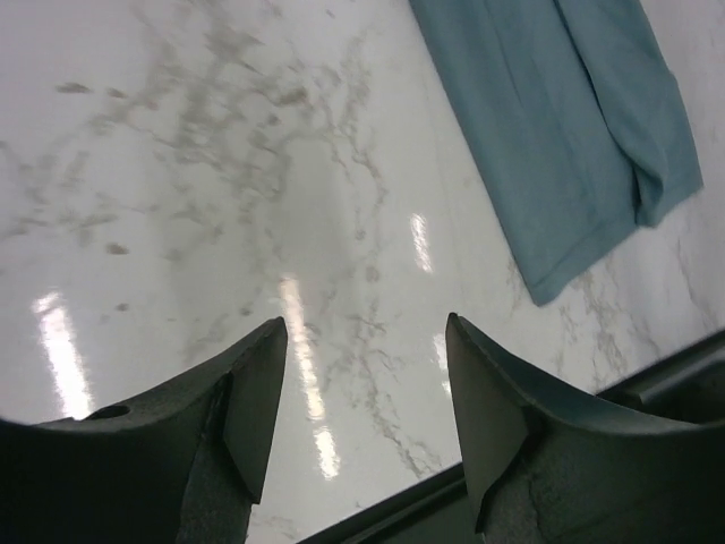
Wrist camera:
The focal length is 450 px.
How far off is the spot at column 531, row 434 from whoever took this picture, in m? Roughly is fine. I'd say 0.07 m.
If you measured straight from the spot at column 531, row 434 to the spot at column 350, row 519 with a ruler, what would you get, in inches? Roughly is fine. Close to 12 in.
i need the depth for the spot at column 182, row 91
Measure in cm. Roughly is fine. The depth is 27 cm.
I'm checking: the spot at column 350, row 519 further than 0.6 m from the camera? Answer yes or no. No
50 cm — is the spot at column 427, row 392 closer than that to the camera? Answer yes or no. Yes
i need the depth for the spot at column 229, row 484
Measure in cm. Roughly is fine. The depth is 9 cm.
